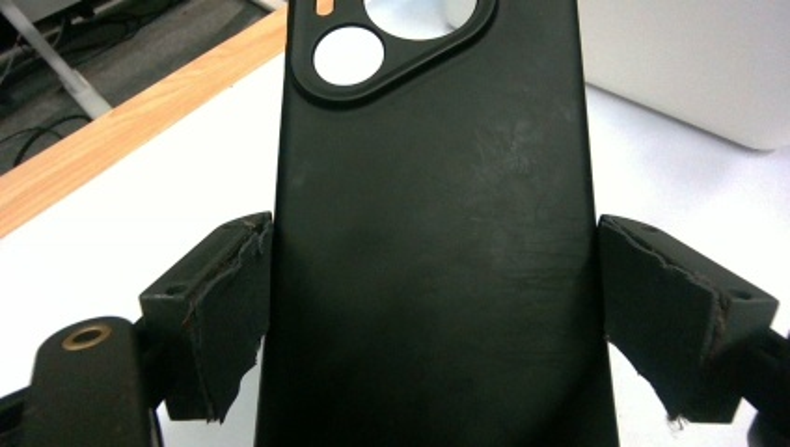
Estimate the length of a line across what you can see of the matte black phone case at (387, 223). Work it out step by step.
Physical size ≈ 6.7 cm
Edges: (276, 223), (593, 223)
Size in pixels = 593 - 276 = 317 px
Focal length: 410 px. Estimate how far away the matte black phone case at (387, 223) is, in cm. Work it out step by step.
Distance = focal length * physical size / size in pixels = 410 * 6.7 / 317 = 8.7 cm
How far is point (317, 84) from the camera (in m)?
0.089
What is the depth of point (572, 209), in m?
0.086
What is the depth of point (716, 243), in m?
0.225
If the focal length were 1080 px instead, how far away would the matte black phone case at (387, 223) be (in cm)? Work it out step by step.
Distance = focal length * physical size / size in pixels = 1080 * 6.7 / 317 = 22.8 cm
